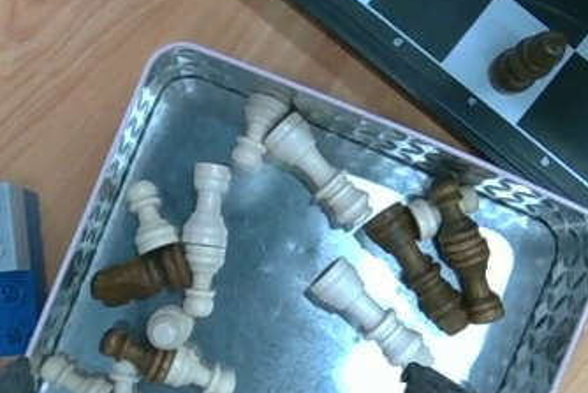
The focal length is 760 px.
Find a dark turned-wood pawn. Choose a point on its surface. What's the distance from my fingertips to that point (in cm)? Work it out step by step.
Where the fingertips would meet: pixel (217, 381), depth ≈ 14.9 cm
Dark turned-wood pawn: pixel (389, 226), depth ≈ 28.6 cm
Ahead = object depth - fingertip depth = 28.6 - 14.9 = 13.7 cm
Right of the fingertips ≈ 6.3 cm
Down from the fingertips ≈ -4.2 cm
Distance = √(ahead² + right² + down²) = √(13.7² + 6.3² + (-4.2)²) = 15.7 cm
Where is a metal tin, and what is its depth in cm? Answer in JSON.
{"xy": [317, 379], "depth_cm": 30.4}
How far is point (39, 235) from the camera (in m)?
0.30
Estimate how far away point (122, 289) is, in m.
0.29
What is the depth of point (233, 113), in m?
0.30
